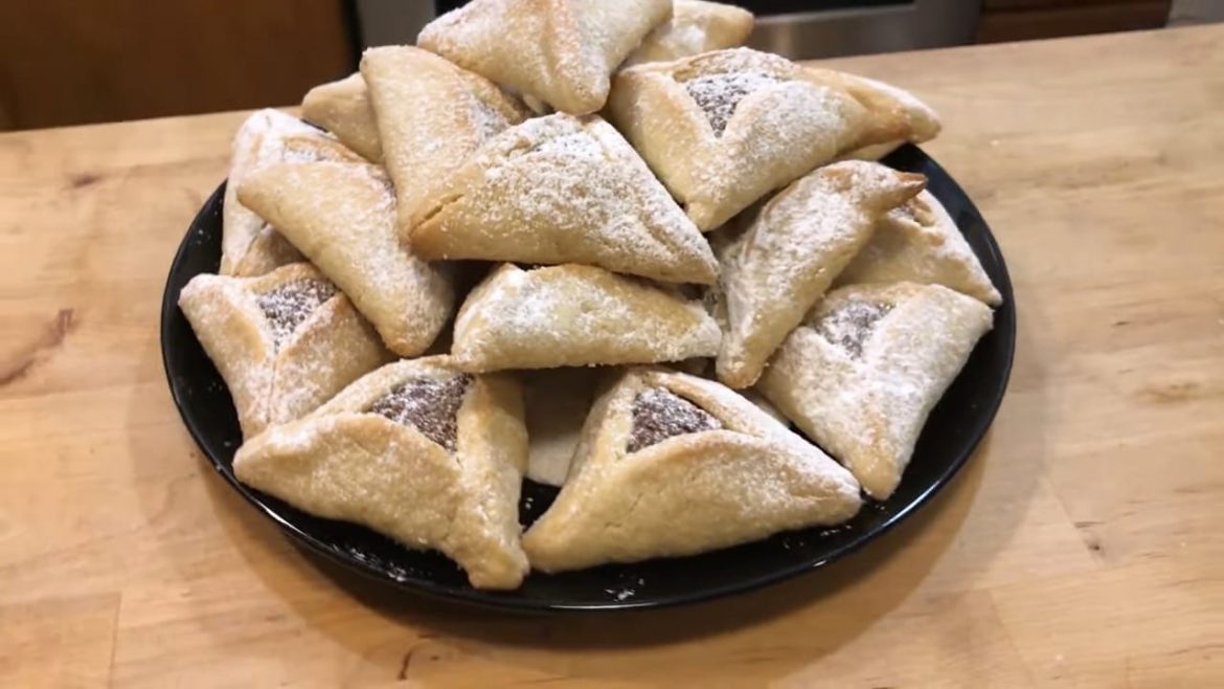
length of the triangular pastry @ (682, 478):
102 mm
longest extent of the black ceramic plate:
243 mm
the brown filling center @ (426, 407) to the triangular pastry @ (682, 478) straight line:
87 mm
